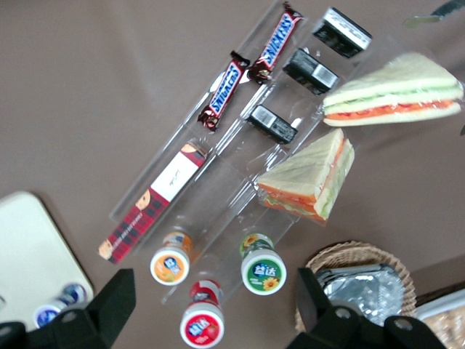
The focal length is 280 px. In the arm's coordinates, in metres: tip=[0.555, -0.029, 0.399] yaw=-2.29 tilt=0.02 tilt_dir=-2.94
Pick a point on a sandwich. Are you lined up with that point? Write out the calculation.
Sandwich: at (412, 89)
Where the gripper would land: (228, 173)
Gap right in the image: about 0.219 m
Gap up in the image: about 0.123 m
Image right, in the arm's axes = (cos(yaw), sin(yaw)) = (cos(-2.29), sin(-2.29)) = (-0.659, -0.752)
Image up, in the arm's axes = (-sin(yaw), cos(yaw)) = (0.752, -0.659)
Move = gap right * image right + gap up * image up = 0.219 * (-0.659, -0.752) + 0.123 * (0.752, -0.659) = (-0.052, -0.246) m
New position = tip + move = (0.555, -0.029) + (-0.052, -0.246) = (0.503, -0.275) m
Distance to move = sqrt((-0.052)^2 + (-0.246)^2) = 0.251 m
Lined up (within 0.02 m)? 0.251 >= 0.02, so no
